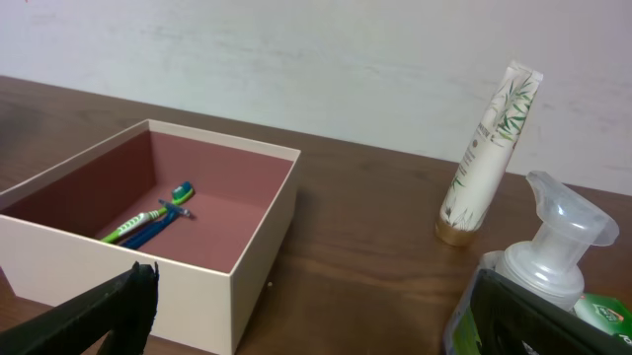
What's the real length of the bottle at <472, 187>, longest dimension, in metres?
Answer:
0.202
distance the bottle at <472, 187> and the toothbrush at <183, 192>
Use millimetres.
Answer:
331
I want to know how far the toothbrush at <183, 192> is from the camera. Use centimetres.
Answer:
38.8
